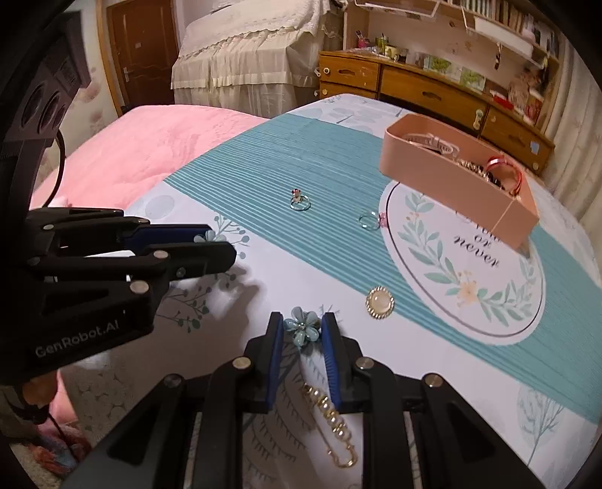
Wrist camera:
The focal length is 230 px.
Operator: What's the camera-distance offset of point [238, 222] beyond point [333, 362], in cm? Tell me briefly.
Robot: 9.6 cm, approximately.
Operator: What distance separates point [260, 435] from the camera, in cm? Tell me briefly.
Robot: Approximately 9.4 cm.
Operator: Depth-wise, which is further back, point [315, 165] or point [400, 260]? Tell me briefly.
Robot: Farther: point [315, 165]
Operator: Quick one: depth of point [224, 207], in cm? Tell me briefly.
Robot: Roughly 19.3 cm.
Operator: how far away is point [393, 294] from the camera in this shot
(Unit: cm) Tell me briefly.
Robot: 14.1 cm or so.
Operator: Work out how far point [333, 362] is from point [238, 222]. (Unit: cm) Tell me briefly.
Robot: approx 13.5 cm
